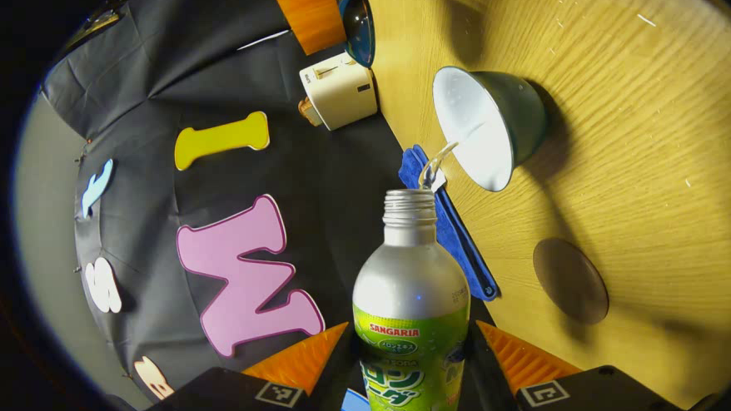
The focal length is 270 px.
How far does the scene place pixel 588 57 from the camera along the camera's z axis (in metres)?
0.064

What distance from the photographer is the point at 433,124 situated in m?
0.336

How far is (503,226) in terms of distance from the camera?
0.251 metres

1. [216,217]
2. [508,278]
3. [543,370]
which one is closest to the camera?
[543,370]

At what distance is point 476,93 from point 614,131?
2.68 inches

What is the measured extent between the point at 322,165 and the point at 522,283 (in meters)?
0.535

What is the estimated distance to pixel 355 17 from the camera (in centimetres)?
10.6

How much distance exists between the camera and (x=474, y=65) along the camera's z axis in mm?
158

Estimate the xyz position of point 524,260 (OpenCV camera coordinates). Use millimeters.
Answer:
(158, 65, 228)

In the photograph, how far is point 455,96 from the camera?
0.439ft

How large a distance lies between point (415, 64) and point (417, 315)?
0.302 m

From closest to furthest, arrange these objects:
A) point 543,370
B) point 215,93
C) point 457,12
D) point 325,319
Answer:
1. point 543,370
2. point 457,12
3. point 325,319
4. point 215,93

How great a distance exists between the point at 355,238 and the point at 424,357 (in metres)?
0.491

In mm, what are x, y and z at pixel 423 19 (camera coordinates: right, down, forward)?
(43, -193, 183)

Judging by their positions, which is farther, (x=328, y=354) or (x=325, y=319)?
(x=325, y=319)

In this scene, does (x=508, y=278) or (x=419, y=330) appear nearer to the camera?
(x=419, y=330)

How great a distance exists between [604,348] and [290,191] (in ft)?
2.156

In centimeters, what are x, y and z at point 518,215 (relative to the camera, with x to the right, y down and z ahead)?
(13.4, 1.0, 20.7)

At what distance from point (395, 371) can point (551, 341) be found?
0.260 metres

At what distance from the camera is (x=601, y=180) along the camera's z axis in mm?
93

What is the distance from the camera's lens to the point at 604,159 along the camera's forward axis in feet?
0.280

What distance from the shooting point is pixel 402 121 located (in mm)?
499
